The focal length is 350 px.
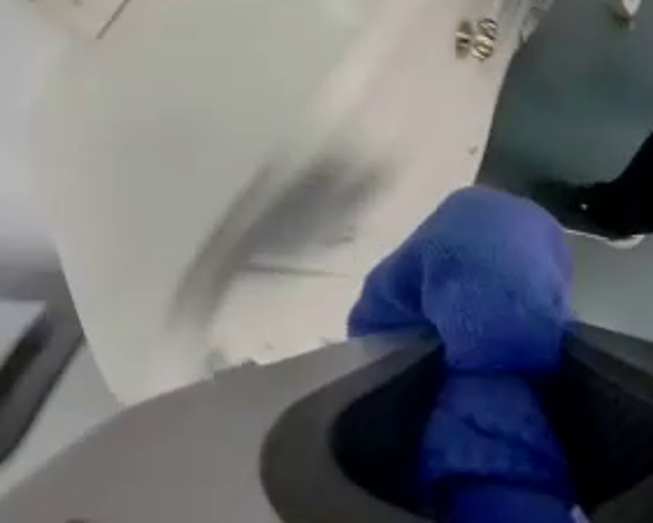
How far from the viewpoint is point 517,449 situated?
0.255 ft

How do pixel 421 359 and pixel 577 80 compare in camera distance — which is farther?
pixel 577 80

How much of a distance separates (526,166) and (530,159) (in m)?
0.02

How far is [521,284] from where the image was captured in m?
0.09

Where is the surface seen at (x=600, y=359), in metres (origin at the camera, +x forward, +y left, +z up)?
(0.071, -0.063, -0.029)

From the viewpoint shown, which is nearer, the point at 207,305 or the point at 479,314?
the point at 479,314

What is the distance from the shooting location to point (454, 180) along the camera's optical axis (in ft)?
1.02

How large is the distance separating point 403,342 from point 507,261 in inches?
1.44

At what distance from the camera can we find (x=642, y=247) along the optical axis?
2.055ft

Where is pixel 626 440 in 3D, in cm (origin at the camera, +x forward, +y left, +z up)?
(6.2, -6.1, -4.8)

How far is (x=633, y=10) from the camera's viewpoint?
0.53 m

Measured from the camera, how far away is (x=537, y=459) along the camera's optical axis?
0.07 meters

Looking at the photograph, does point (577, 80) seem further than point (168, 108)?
Yes

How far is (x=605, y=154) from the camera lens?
2.146ft

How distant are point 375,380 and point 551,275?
5.4 centimetres

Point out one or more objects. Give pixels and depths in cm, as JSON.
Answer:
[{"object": "blue cloth", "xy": [489, 312], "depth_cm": 8.8}]

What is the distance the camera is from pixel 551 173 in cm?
73.2

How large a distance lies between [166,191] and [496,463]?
0.20m
